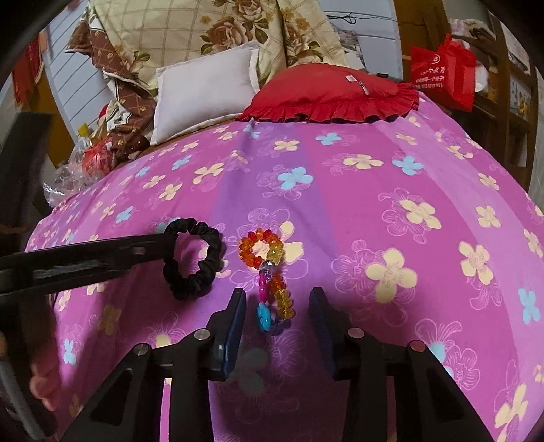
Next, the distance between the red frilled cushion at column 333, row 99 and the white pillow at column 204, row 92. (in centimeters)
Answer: 46.0
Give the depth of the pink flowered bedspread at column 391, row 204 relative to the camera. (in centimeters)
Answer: 16.5
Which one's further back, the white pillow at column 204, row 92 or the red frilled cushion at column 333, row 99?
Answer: white pillow
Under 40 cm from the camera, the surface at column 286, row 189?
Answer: Yes.
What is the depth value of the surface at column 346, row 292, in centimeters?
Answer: 12.7
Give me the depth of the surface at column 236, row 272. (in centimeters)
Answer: 15.4
